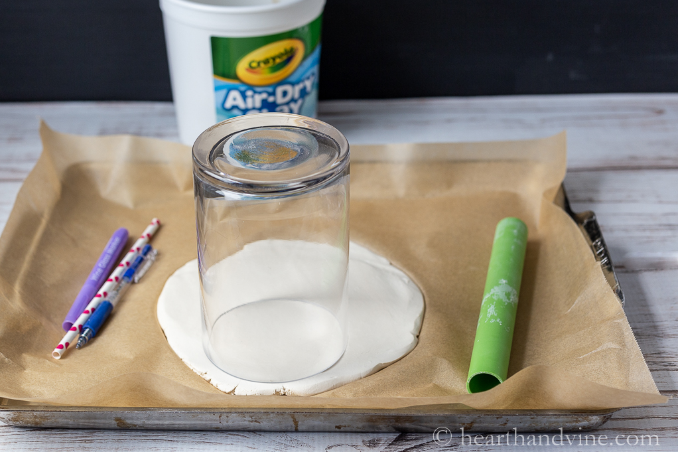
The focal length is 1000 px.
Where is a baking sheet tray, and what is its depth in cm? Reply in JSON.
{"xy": [321, 416], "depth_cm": 52.2}
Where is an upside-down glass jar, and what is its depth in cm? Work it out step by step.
Location: (273, 243)
Endpoints: (269, 113), (276, 380)
Span in pixels = sqrt((276 - 269)^2 + (380 - 113)^2) = 267 px
Real span: about 15.3 cm
Depth = focal length * real span / span in pixels = 1000 * 15.3 / 267 = 57.3 cm
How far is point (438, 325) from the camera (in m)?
0.59
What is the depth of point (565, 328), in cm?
57.1
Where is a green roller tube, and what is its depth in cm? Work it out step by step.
Location: (498, 306)
Endpoints: (480, 391), (514, 218)
Span in pixels = sqrt((514 - 480)^2 + (391 - 218)^2) = 176 px
Real span: about 10.2 cm
Depth = focal length * real span / span in pixels = 1000 * 10.2 / 176 = 58.0 cm
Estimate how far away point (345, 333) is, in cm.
58.0
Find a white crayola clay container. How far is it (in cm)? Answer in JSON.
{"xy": [241, 34], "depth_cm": 69.5}
